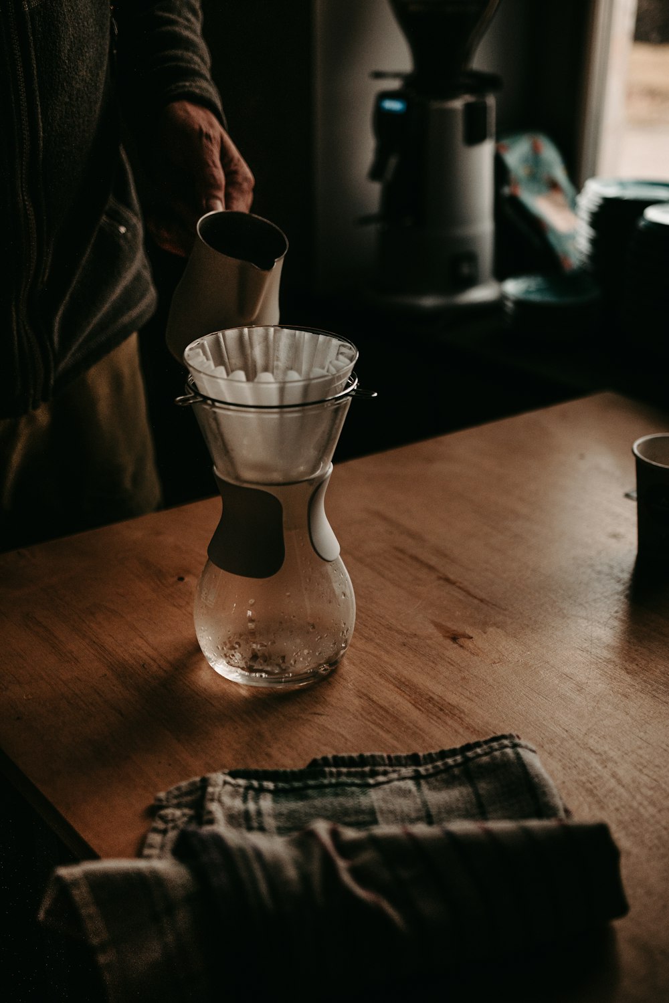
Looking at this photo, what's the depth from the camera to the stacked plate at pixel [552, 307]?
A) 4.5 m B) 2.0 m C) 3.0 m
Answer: B
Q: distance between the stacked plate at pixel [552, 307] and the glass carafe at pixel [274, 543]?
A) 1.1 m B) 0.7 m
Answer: A
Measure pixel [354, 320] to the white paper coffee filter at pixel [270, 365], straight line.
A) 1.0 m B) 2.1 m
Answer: A
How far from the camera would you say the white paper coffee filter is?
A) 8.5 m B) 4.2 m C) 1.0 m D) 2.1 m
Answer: C
